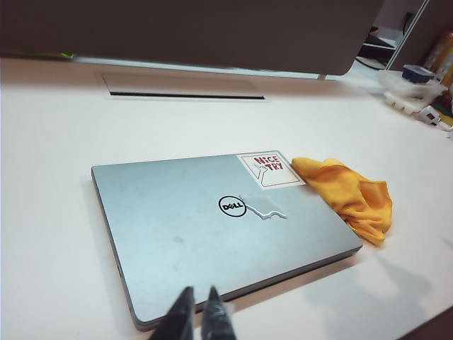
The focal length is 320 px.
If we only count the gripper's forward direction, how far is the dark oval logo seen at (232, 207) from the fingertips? about 11.8 in
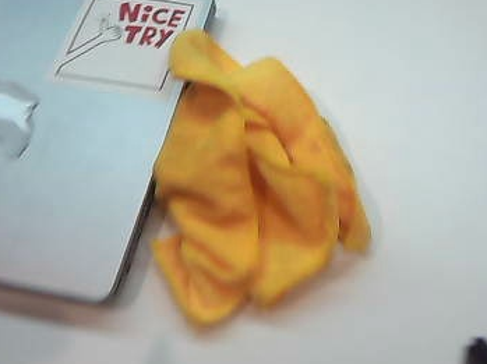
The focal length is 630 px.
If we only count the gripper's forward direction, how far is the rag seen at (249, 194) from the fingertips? about 8.7 in
